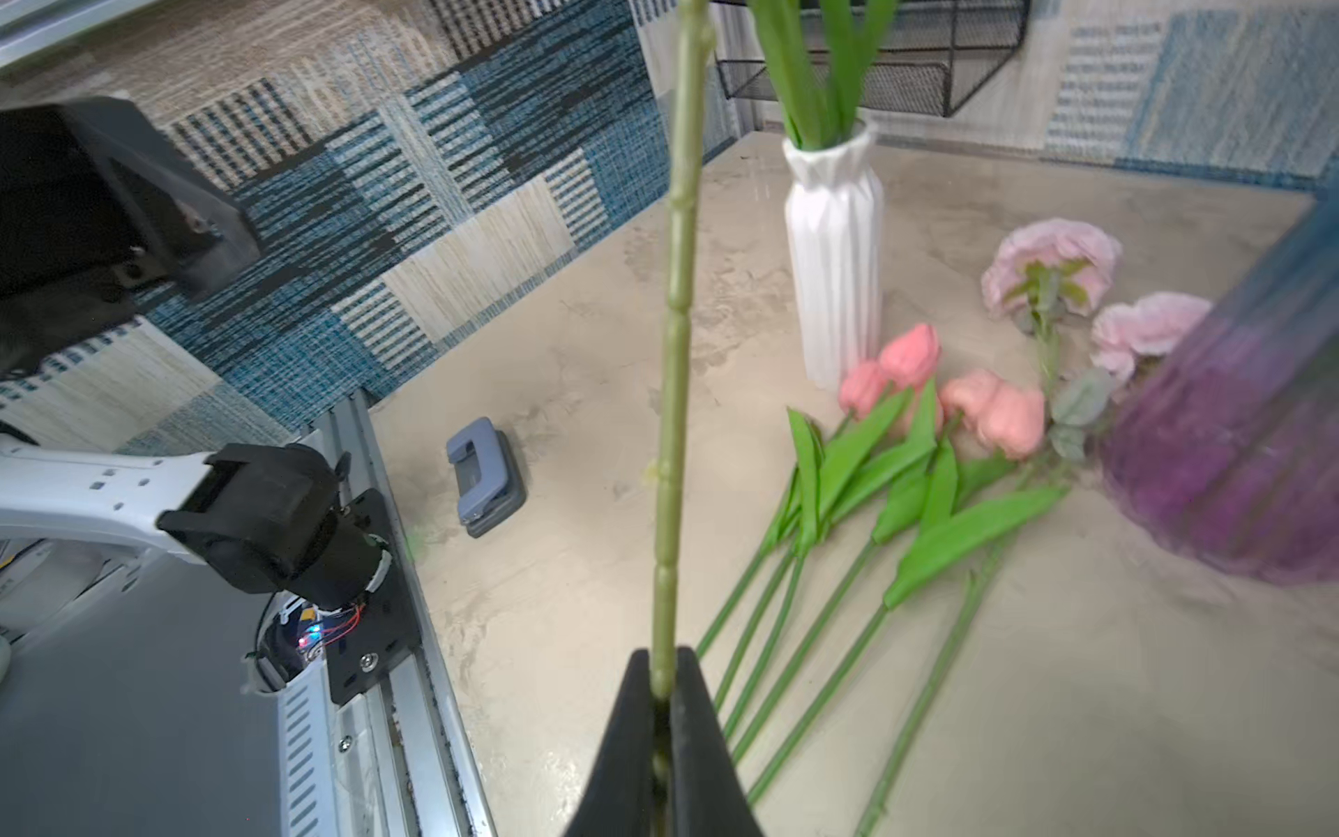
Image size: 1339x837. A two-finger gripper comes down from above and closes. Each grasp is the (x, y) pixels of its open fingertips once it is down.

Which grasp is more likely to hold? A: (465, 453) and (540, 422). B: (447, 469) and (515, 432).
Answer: B

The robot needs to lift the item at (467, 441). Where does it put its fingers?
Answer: [[446, 474], [522, 444]]

